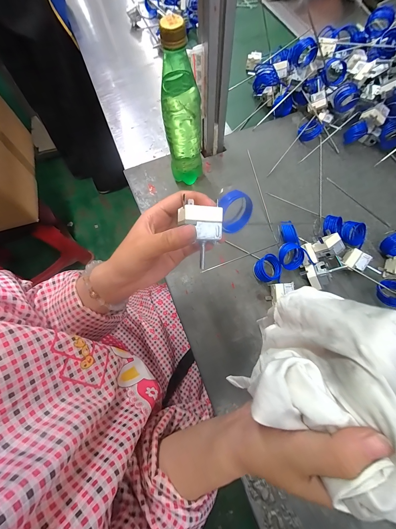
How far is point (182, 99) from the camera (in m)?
0.335
